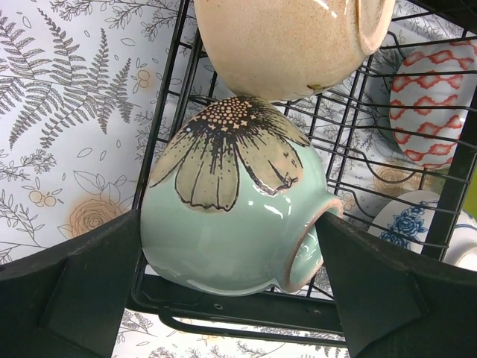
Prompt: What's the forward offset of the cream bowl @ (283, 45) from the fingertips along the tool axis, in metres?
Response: 0.045 m from the fingertips.

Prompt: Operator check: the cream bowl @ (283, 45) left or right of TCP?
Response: Looks like right.

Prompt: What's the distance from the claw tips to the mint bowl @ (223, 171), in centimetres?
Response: The fingertips are 3.8 cm from the mint bowl @ (223, 171).

